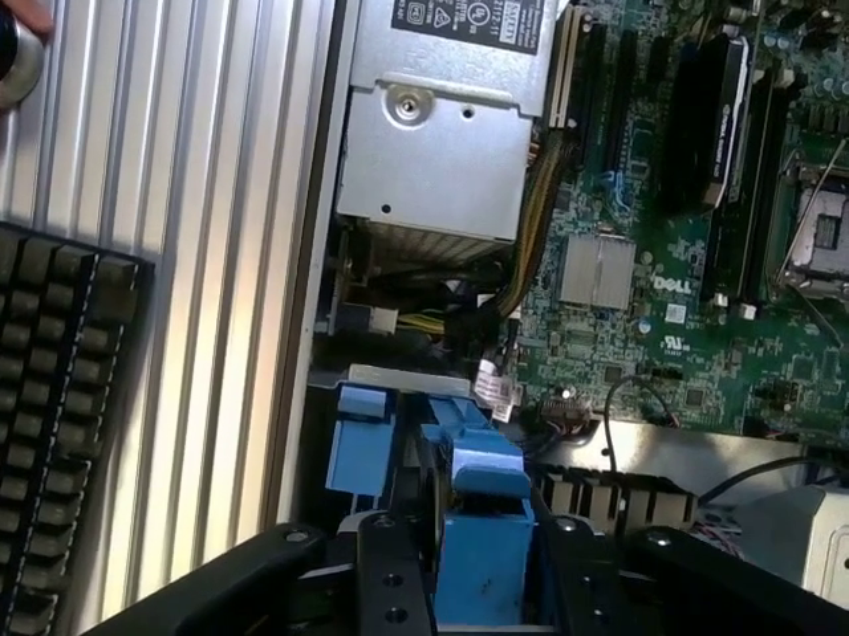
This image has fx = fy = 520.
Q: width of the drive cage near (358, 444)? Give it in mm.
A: Approx. 22 mm
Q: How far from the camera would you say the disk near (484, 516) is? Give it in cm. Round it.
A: Approx. 12 cm
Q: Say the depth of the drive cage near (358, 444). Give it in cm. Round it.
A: Approx. 19 cm
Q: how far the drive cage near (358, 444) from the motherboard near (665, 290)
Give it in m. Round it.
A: Approx. 0.24 m
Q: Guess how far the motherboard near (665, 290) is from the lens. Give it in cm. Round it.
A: Approx. 34 cm
